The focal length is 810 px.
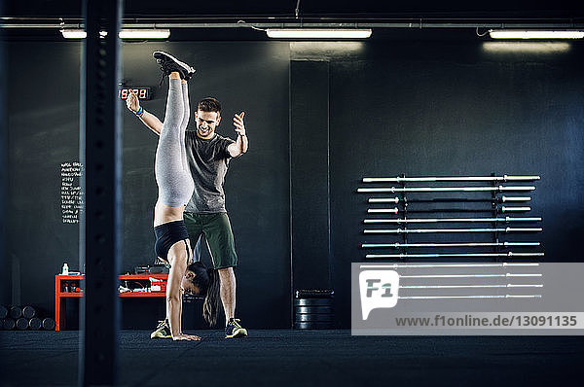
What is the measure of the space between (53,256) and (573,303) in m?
6.03

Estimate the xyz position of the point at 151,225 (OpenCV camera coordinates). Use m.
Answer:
(-1.61, 0.36, 9.34)

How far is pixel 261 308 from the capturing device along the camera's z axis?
30.4ft

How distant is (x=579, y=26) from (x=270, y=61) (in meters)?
3.56

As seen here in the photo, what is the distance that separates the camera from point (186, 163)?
308 inches

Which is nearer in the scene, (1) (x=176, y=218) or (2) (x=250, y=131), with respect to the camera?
(1) (x=176, y=218)

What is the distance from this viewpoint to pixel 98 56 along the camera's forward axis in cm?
286

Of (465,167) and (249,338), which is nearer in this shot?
(249,338)

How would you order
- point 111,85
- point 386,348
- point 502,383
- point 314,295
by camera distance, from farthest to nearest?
1. point 314,295
2. point 386,348
3. point 502,383
4. point 111,85

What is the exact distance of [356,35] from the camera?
9094mm

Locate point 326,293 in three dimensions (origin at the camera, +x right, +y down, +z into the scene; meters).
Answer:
(0.38, 1.09, 8.91)

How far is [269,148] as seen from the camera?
31.1 feet

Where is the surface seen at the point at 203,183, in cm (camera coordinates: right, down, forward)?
(-88, -10, 811)

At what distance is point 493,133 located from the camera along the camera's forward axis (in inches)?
379

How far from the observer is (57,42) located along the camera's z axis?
9602 mm

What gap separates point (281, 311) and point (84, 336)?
659cm

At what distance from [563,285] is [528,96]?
226cm

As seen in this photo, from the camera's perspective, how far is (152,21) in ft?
30.2

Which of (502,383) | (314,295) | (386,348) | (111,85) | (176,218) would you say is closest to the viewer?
(111,85)

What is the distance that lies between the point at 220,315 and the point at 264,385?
5771mm

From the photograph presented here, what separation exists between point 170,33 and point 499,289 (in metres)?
4.78

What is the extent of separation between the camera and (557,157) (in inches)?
379

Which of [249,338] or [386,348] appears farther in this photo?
[249,338]
